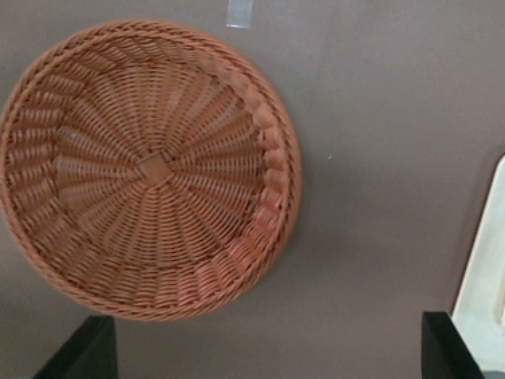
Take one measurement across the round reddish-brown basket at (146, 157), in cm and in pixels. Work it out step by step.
True span ~ 29.0 cm
Edge pixels: (148, 22), (148, 319)
Span in pixels = 319 - 22 = 297 px
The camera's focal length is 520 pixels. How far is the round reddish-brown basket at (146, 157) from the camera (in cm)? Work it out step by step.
Distance from the camera = focal length * true span / span in pixels = 520 * 29.0 / 297 = 50.8 cm
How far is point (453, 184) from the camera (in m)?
0.557
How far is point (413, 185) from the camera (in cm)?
55.7
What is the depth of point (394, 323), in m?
0.575
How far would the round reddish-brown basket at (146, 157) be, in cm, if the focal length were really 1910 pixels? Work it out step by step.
Distance from the camera = focal length * true span / span in pixels = 1910 * 29.0 / 297 = 186.5 cm
